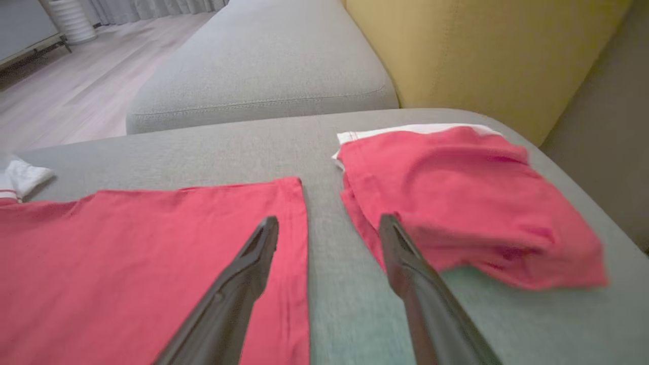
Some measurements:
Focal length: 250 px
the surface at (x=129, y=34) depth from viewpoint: 2.323 m
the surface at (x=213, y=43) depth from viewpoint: 0.608 m
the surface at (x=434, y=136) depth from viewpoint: 0.208 m
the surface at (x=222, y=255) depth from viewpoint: 0.179 m
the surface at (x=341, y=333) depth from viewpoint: 0.146 m
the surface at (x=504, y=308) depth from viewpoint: 0.153 m
